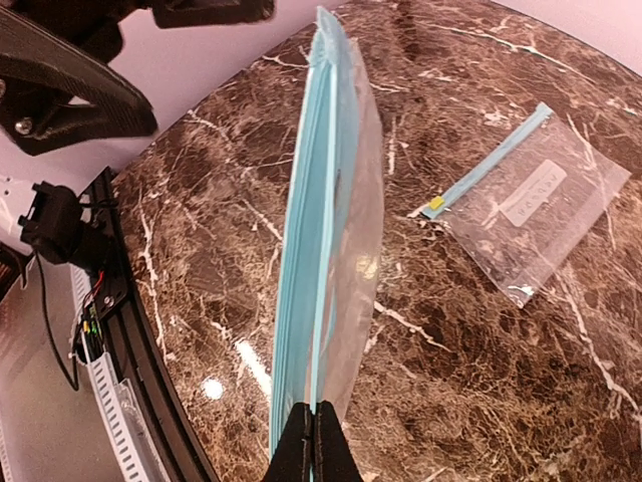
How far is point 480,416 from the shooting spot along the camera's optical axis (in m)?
0.224

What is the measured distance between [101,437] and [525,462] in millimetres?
451

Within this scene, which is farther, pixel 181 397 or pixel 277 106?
pixel 277 106

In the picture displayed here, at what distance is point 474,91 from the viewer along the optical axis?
35.8cm

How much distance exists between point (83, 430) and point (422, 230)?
48.0 cm

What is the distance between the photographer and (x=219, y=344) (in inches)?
12.97

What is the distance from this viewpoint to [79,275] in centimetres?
45.9

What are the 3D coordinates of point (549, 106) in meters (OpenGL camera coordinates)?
(0.277, 0.157, -0.314)

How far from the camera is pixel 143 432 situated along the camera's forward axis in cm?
30.9

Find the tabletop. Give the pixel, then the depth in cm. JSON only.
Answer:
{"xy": [483, 403], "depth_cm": 22.8}

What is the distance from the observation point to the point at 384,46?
1.464 feet

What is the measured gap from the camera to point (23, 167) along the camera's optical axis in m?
0.463

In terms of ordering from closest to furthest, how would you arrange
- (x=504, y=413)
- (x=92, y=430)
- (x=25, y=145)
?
(x=25, y=145) → (x=504, y=413) → (x=92, y=430)

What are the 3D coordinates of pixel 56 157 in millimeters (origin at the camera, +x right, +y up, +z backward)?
(-465, 154, -495)

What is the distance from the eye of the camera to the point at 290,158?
40.5 cm

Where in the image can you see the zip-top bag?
(346, 251)

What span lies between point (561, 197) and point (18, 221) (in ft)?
1.926

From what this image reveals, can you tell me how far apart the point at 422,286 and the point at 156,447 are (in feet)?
1.046

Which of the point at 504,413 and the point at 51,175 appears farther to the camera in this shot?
the point at 51,175
